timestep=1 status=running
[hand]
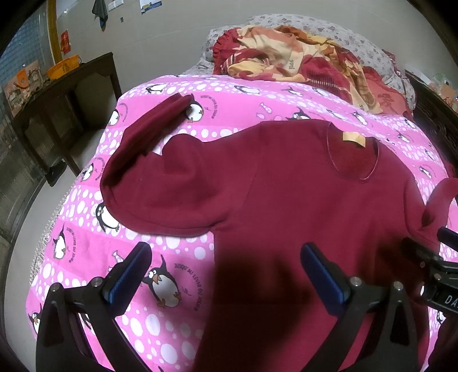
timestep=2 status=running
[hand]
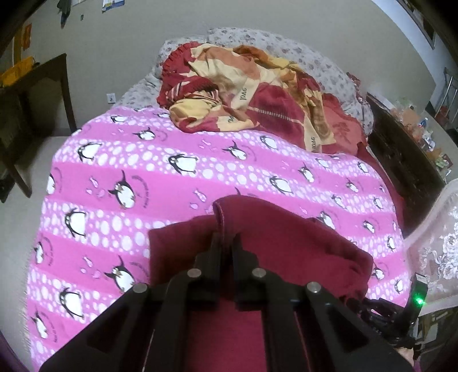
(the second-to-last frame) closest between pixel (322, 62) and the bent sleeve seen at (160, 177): the bent sleeve seen at (160, 177)
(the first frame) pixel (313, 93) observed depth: 0.35 meters
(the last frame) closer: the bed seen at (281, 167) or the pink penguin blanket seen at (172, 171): the pink penguin blanket
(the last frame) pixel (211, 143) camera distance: 0.36 meters
